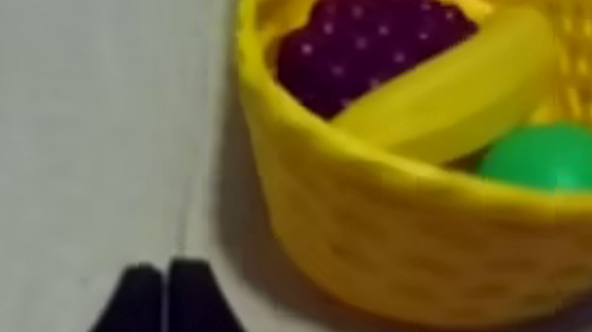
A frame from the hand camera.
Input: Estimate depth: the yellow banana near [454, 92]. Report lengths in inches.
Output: Around 12 inches.
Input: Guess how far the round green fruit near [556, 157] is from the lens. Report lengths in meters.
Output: Around 0.29 meters.
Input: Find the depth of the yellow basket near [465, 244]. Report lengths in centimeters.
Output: Around 24 centimeters.
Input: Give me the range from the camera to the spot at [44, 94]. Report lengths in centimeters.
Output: Around 34 centimeters.
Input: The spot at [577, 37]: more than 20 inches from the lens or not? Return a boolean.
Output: False
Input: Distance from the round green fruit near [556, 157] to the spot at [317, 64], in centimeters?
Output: Around 10 centimeters.
